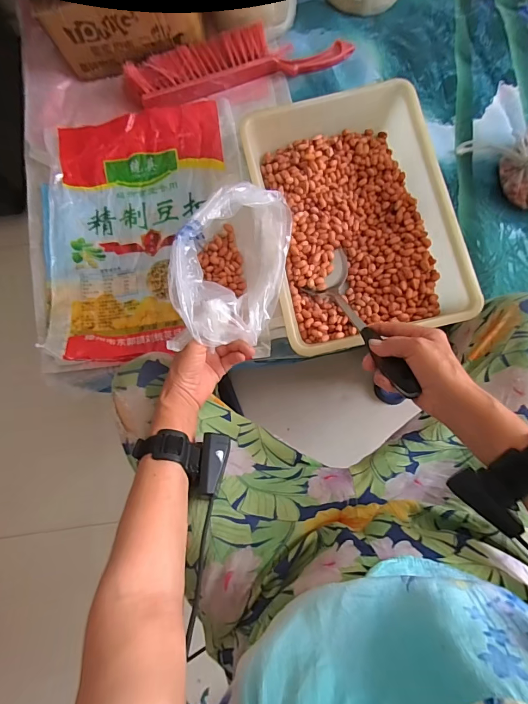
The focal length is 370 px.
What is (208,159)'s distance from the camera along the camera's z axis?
63.2 centimetres

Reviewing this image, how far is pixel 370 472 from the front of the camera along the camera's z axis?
0.444 m

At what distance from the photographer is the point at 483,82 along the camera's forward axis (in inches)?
25.25

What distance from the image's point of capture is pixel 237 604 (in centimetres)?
39.0

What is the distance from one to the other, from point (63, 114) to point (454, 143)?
69.2cm

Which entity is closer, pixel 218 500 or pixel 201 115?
pixel 218 500

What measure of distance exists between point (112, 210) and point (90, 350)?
261mm

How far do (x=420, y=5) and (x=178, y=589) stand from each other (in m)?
0.987

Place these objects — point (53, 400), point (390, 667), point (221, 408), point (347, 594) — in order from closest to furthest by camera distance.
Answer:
1. point (390, 667)
2. point (347, 594)
3. point (221, 408)
4. point (53, 400)

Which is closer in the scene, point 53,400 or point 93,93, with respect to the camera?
point 93,93

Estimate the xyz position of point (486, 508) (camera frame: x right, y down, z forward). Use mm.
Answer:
(218, 154, 363)

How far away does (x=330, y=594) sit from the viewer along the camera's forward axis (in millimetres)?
294

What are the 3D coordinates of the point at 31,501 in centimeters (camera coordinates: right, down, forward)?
(-99.0, 63.5, 157.3)

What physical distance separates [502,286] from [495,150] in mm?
239

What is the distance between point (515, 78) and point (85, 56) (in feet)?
2.452

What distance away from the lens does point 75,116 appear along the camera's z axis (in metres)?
0.670

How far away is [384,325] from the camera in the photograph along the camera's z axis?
459 mm

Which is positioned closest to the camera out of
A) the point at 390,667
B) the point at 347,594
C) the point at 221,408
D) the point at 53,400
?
the point at 390,667

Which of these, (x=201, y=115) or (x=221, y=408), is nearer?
(x=221, y=408)

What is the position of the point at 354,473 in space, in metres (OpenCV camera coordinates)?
(0.110, 0.147, 0.450)

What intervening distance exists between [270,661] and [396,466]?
25.3cm

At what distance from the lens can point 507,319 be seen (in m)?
0.476

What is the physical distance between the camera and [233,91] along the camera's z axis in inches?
26.36
